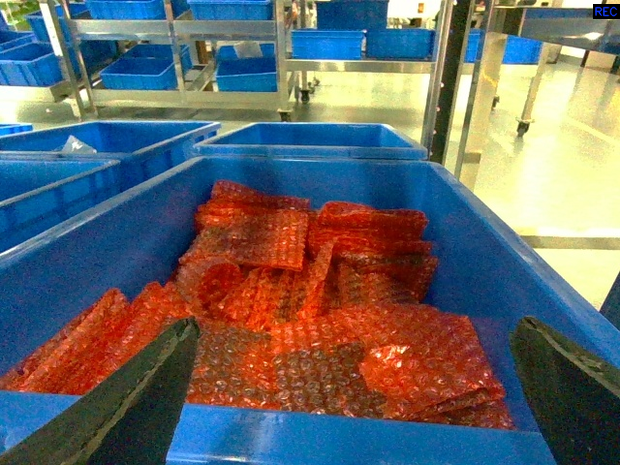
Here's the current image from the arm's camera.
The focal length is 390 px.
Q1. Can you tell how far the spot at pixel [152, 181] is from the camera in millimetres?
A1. The depth is 429 millimeters.

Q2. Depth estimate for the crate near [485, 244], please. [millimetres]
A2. Depth: 309 millimeters.

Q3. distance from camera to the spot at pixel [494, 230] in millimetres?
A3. 295 millimeters from the camera.

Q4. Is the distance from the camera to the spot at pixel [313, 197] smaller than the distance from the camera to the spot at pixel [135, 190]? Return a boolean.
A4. False

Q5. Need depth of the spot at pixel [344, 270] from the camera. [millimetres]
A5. Around 440 millimeters.

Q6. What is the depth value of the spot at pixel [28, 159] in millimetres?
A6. The depth is 572 millimeters.

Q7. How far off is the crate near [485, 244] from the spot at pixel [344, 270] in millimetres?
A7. ~169 millimeters

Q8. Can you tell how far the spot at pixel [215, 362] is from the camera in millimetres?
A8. Close to 260 millimeters.

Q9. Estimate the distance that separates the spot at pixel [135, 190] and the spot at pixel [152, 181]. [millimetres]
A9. About 43 millimeters, straight-line.

